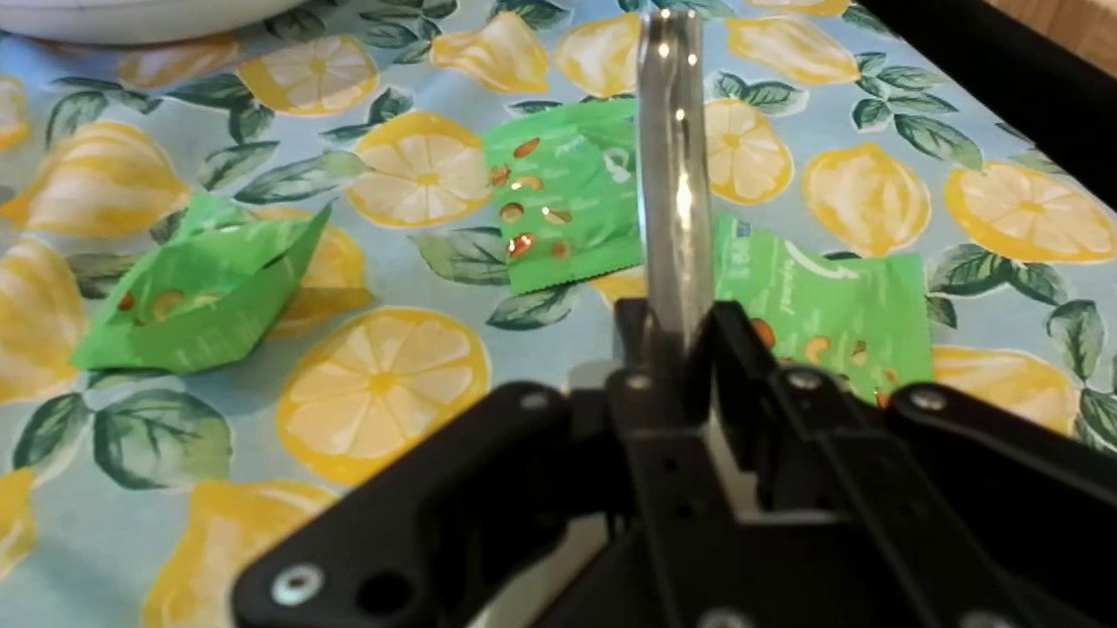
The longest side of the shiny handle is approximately 0.08 m.
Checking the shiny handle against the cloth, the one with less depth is the shiny handle.
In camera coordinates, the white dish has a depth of 0.37 m.
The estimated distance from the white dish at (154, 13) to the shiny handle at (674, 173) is 0.32 m.
